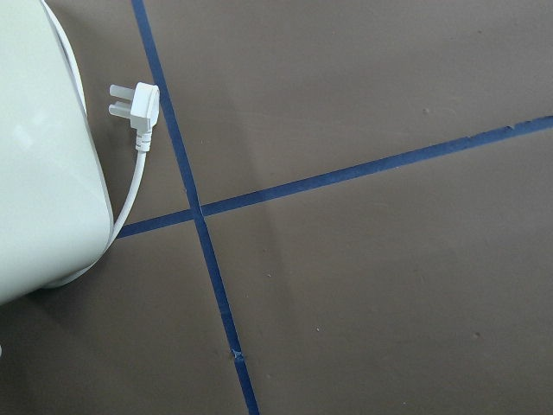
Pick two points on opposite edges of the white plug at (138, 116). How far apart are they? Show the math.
Real size ≈ 3.0 cm
Edge pixels: (119, 116), (158, 117)
Size in pixels = √((158 - 119)² + (117 - 116)²) = 39 px
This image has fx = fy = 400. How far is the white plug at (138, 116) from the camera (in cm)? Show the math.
Depth = focal length · real size / size in pixels = 400 · 3.0 / 39 = 30.8 cm
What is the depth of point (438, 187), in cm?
32.8
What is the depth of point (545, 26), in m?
0.306
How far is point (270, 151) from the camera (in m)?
0.340
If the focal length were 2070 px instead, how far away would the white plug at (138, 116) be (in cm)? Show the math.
Depth = focal length · real size / size in pixels = 2070 · 3.0 / 39 = 159.2 cm
